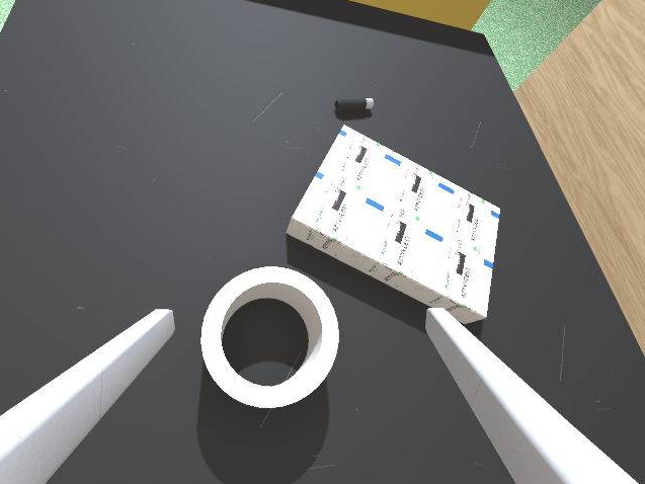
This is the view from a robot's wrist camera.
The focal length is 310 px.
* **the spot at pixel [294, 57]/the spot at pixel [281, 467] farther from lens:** the spot at pixel [294, 57]
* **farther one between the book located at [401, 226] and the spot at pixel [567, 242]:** the spot at pixel [567, 242]
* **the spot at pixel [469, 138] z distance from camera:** 48 cm
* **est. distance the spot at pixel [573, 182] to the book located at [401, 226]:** 57 cm
